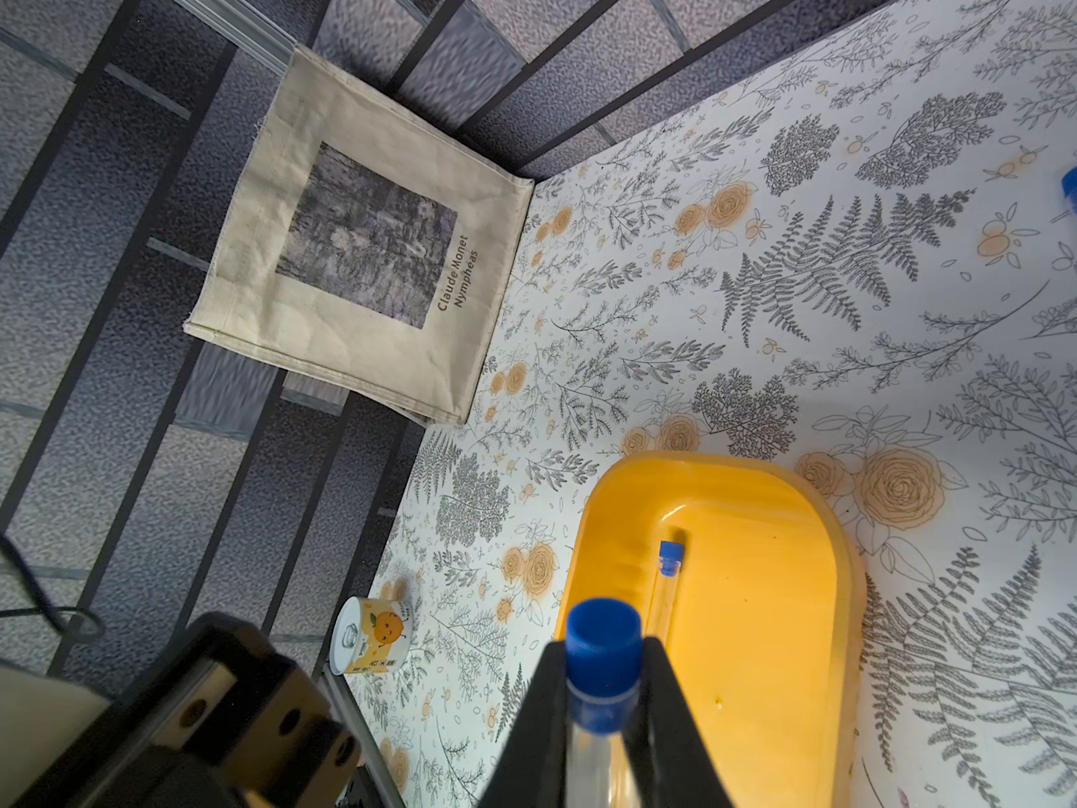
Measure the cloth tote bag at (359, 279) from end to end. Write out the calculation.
Actual size ≈ 34.6 cm
Edges: (322, 380), (420, 120)
Size in pixels = √((420 − 322)² + (380 − 120)²) = 278 px
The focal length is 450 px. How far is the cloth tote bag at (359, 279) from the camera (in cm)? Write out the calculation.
Depth = focal length × actual size ÷ size in pixels = 450 × 34.6 ÷ 278 = 56.0 cm
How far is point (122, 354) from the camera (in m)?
0.52
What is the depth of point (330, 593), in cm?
67.3
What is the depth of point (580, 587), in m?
0.29
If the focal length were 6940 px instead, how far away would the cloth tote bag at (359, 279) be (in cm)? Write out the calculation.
Depth = focal length × actual size ÷ size in pixels = 6940 × 34.6 ÷ 278 = 863.8 cm
